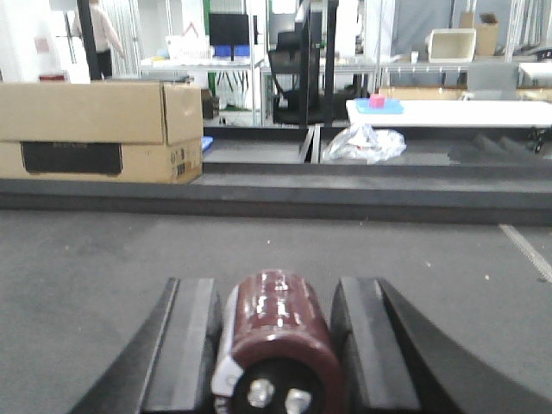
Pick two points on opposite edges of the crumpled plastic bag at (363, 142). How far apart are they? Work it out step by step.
True size: about 28.0 cm
Edge pixels: (330, 141), (405, 145)
Apparent size = sqrt((405 - 330)^2 + (145 - 141)^2) = 75 px
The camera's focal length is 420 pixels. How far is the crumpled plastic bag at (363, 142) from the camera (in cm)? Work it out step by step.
Depth = focal length * true size / apparent size = 420 * 28.0 / 75 = 156.8 cm
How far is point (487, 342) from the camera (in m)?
0.584
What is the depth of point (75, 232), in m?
0.903
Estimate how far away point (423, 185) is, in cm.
105.1
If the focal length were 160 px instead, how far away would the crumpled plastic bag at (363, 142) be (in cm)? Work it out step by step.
Depth = focal length * true size / apparent size = 160 * 28.0 / 75 = 59.7 cm
